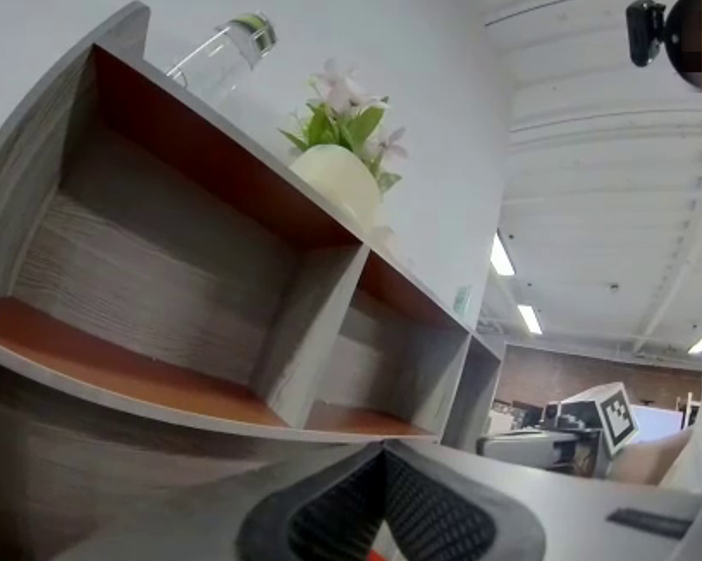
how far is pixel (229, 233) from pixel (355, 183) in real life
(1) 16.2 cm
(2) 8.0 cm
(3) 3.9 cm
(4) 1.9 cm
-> (1) 16.2 cm
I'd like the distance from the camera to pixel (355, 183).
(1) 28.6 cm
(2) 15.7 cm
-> (1) 28.6 cm
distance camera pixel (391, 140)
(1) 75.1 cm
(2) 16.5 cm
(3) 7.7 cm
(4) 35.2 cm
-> (4) 35.2 cm
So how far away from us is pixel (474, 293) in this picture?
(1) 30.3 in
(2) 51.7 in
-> (1) 30.3 in
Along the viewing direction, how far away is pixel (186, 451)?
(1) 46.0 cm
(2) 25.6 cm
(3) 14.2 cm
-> (2) 25.6 cm
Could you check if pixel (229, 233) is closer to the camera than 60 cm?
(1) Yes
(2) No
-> (1) Yes
